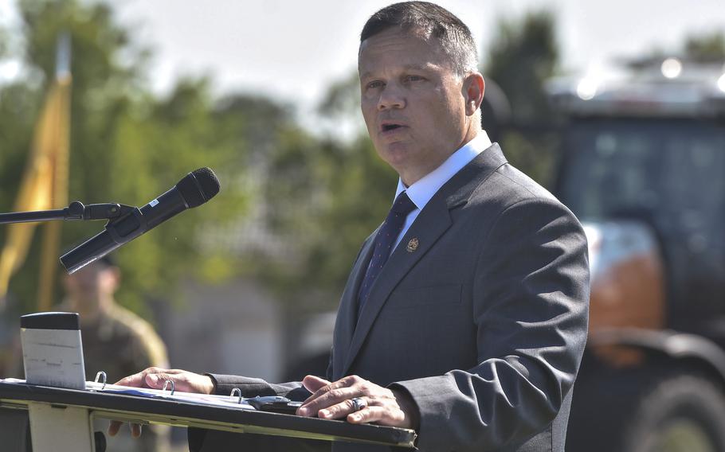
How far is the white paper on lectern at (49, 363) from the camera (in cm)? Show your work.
Opposite edges: (23, 359), (83, 359)
Real size across the line of sight ~ 11.6 cm
Size in the image = 83 - 23 = 60 px
Focal length ~ 2500 px
Distance = focal length * real size / size in the image = 2500 * 11.6 / 60 = 483.3 cm
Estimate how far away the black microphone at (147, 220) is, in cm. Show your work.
Opposite edges: (61, 256), (216, 174)
Real size across the line of sight ~ 37.0 cm
Size in the image = sqrt((216 - 61)**2 + (256 - 174)**2) = 175 px
Distance = focal length * real size / size in the image = 2500 * 37.0 / 175 = 528.6 cm
